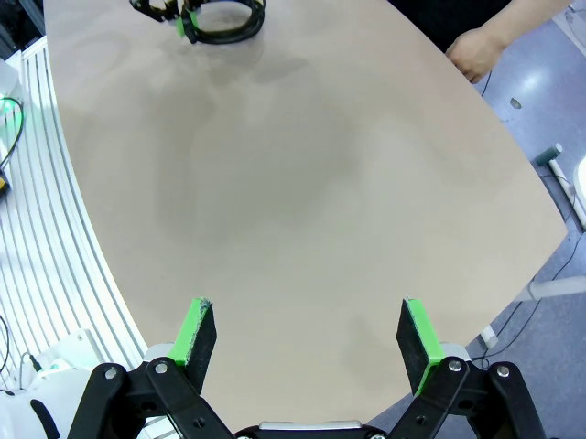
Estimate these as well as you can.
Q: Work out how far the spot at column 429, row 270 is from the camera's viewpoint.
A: That's 38.1 centimeters.
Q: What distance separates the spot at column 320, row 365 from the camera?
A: 34.8 centimeters from the camera.
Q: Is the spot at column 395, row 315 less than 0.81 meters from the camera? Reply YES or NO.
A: YES
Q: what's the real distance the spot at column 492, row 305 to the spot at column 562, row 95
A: About 223.2 centimeters, straight-line.
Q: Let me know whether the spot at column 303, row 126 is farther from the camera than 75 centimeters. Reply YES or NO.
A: NO
